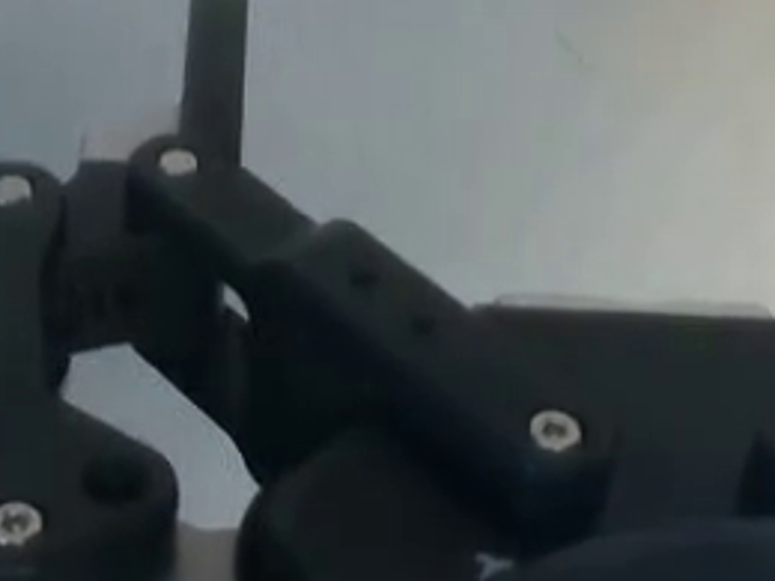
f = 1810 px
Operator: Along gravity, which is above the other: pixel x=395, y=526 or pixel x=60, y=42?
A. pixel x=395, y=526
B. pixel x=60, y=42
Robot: A.
